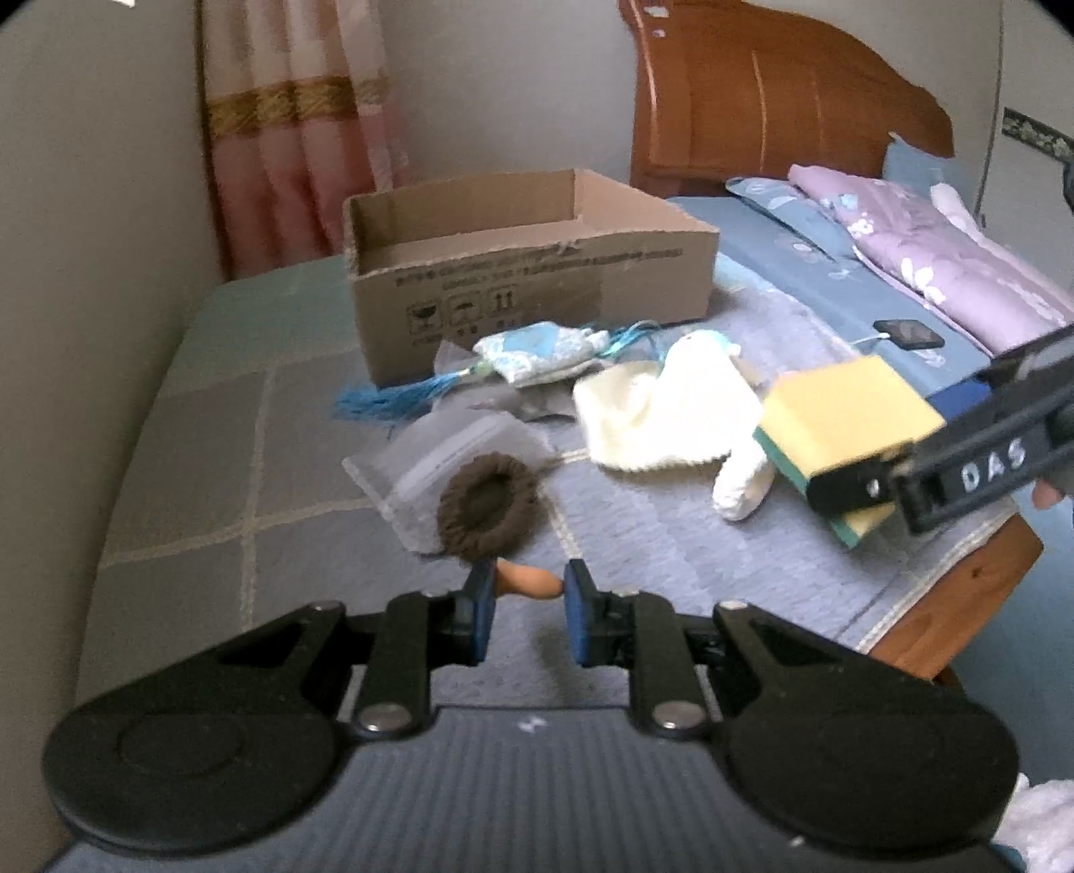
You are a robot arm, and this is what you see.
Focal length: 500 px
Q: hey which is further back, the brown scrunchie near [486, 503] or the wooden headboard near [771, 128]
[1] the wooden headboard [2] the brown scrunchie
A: 1
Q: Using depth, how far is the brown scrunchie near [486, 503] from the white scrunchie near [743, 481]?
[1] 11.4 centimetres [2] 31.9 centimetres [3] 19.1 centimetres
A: 1
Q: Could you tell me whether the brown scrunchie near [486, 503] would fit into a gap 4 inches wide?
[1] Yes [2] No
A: 1
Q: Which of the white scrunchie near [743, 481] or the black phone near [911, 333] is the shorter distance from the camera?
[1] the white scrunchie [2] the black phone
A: 1
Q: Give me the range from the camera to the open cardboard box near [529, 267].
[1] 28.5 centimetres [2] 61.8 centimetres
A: 1
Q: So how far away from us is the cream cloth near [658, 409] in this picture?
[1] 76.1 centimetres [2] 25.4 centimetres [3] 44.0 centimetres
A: 2
